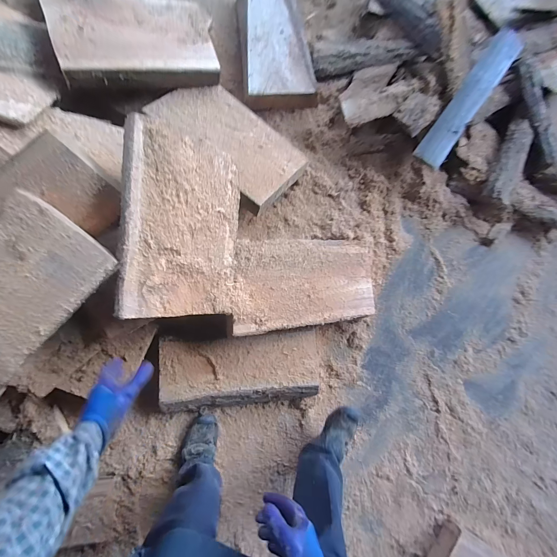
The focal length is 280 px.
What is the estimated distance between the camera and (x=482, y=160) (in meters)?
1.106

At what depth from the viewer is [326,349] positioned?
1.029 meters

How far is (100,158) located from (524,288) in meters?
1.608

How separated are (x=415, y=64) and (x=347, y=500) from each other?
1.623m

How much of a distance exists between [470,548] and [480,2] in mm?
2020

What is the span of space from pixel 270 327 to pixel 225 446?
0.457m

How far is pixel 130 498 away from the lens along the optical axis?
34.93 inches

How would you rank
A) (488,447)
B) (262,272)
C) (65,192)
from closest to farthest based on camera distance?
(65,192) → (262,272) → (488,447)

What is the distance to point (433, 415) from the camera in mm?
1042

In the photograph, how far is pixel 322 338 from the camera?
1.027m

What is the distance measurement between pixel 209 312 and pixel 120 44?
870 millimetres

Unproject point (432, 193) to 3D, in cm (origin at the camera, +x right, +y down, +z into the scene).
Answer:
(61.5, -33.9, 110.5)

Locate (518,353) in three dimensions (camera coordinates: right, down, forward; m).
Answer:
(0.969, 0.301, 1.116)

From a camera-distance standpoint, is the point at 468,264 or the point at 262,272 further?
the point at 468,264

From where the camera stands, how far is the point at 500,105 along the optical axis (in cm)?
105.8

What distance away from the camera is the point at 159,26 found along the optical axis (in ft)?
3.018

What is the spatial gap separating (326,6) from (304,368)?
1531 millimetres

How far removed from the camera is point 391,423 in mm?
1024

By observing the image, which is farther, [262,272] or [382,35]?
[382,35]

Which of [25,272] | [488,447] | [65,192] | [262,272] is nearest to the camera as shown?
[25,272]

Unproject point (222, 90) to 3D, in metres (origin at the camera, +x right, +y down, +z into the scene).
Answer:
(-0.208, -0.698, 1.031)

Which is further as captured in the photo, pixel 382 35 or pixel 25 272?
pixel 382 35

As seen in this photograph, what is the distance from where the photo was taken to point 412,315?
1076 mm
